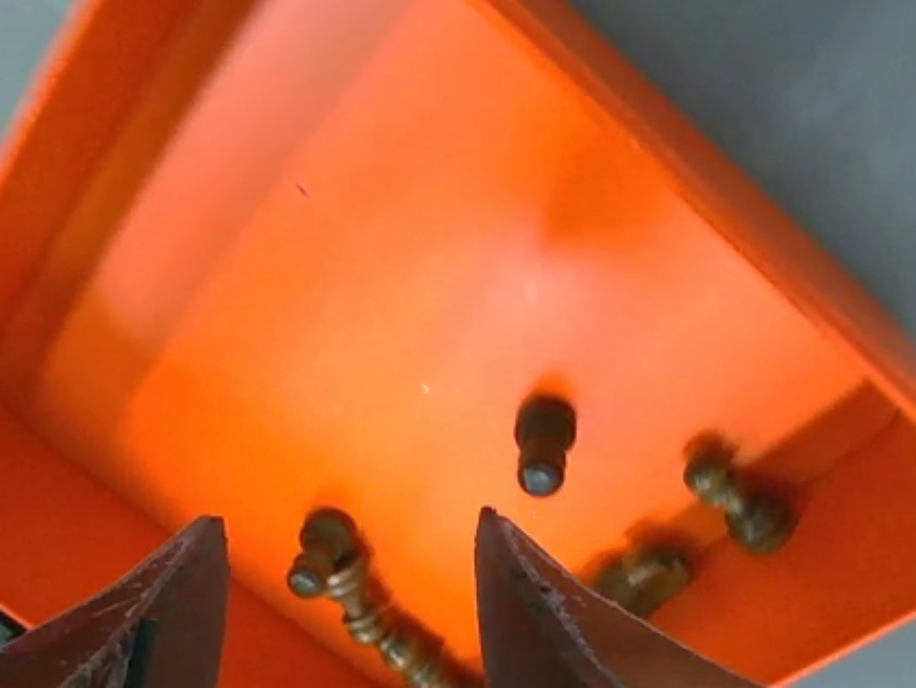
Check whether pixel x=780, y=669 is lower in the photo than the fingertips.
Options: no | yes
yes
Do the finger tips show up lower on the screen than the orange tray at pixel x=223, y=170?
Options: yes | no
yes
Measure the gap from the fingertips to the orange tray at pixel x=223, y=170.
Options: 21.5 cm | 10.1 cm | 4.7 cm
10.1 cm
